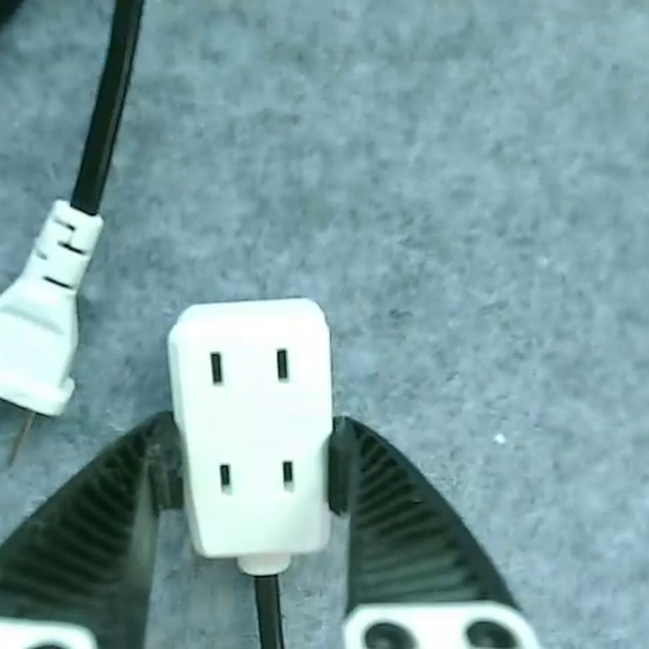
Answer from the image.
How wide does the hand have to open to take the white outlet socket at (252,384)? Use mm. 28
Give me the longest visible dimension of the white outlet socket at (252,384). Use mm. 49
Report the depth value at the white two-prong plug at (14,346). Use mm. 113
